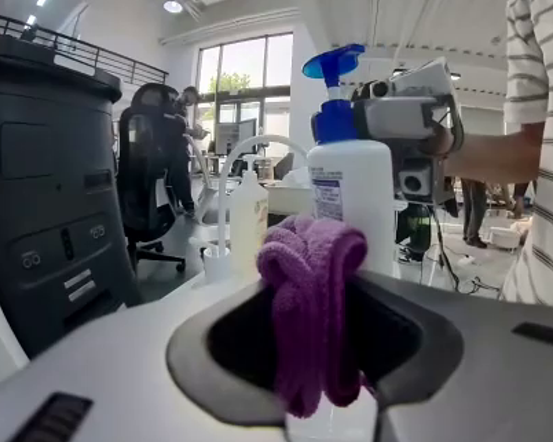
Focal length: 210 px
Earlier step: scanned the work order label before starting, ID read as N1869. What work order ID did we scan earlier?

N1869

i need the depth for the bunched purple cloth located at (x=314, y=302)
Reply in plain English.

Close to 8.2 cm.

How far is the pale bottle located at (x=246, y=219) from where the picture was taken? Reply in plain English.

It's about 52.1 cm away.

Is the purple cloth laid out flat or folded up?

Folded up

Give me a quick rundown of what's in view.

A purple cloth is at the gripper's jaws, with white pump bottles just behind it. A person in a striped shirt is on the right next to a grey and white device, and a large dark bin stands on the left. The background is a bright room with an office chair, big windows and other people.

